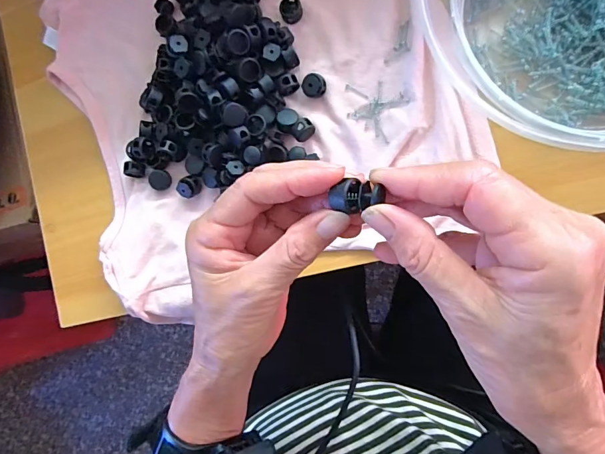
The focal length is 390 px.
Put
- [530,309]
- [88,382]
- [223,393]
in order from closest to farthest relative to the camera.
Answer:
[530,309]
[223,393]
[88,382]

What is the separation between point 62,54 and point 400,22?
28.8cm

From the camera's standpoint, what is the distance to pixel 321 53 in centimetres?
31.3

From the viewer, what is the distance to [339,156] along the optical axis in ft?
0.996

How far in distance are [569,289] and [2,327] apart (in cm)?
96.1

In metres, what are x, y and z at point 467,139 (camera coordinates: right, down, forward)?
(0.120, -0.063, 0.290)

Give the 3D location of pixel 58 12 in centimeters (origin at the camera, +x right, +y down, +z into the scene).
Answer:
(-21.1, -18.5, 34.9)

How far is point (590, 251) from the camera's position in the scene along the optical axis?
13.7 cm

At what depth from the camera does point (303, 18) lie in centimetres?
31.9

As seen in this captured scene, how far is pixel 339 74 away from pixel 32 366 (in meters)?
1.052

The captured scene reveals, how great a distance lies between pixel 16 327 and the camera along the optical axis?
790 mm

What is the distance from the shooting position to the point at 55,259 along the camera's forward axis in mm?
359

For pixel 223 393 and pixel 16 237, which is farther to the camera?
pixel 16 237

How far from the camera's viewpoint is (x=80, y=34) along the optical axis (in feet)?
1.145

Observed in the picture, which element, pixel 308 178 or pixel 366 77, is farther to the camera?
pixel 366 77

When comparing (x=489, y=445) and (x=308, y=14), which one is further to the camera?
(x=308, y=14)

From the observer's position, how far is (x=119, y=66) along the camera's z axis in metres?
0.342

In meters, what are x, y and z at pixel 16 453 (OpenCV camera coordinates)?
(-0.723, 0.572, 0.943)

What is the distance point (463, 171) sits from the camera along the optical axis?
15.3 cm

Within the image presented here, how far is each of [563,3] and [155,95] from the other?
0.971 ft

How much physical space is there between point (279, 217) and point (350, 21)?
184 millimetres

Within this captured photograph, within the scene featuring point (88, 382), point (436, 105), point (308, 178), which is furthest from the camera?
point (88, 382)

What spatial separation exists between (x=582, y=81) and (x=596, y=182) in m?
0.069
